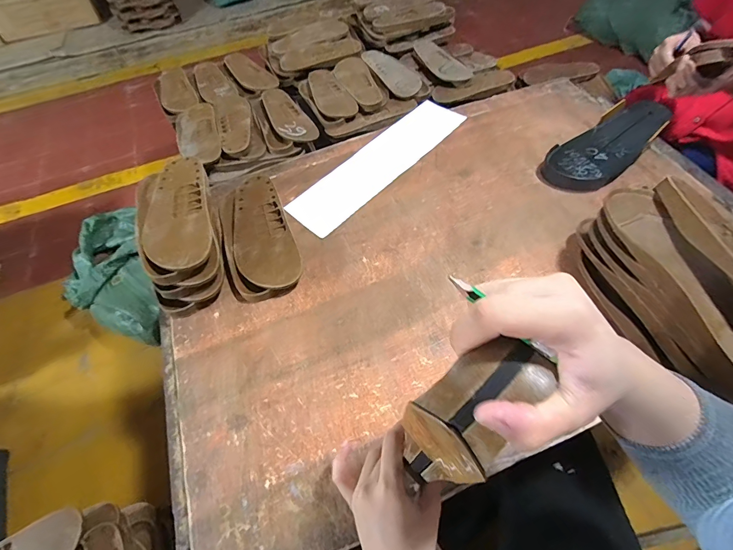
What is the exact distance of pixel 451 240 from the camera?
578 mm

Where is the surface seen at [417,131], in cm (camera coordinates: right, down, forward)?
(9.9, -27.7, 70.8)

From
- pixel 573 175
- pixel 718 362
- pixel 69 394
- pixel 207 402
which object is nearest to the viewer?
pixel 718 362

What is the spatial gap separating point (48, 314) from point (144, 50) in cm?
163.6

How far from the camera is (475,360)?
19.7 centimetres

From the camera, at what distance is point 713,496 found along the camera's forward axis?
27.1 centimetres

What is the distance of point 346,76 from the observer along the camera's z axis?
105.9cm

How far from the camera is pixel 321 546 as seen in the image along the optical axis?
1.248ft

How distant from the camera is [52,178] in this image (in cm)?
166.0

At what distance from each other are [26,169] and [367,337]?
2.205 m

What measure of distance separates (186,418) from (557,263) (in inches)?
21.78

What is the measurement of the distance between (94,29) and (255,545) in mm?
2636

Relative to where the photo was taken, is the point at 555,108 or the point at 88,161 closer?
the point at 555,108

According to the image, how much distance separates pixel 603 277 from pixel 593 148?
0.270m

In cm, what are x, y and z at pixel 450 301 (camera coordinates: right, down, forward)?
(11.9, 3.8, 52.1)

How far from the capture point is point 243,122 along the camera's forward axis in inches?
37.84

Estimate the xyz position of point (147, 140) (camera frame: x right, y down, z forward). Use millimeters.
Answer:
(-1010, -622, 1693)

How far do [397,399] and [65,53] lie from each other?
2633 millimetres

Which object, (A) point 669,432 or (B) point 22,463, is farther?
(B) point 22,463

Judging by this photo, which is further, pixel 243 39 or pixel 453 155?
pixel 243 39

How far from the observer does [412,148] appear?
0.686 metres

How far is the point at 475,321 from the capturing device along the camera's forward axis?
184mm

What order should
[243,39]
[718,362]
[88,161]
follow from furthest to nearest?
[243,39], [88,161], [718,362]
